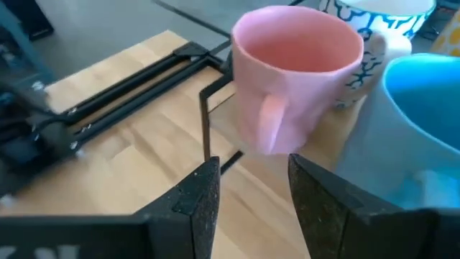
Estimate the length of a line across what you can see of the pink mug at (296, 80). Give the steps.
Physical size ≈ 7.7 cm
Edge pixels: (233, 80), (347, 80)
Size in the image = 347 − 233 = 114 px
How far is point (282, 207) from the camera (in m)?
0.33
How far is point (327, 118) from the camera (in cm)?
23.7
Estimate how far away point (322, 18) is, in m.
0.18
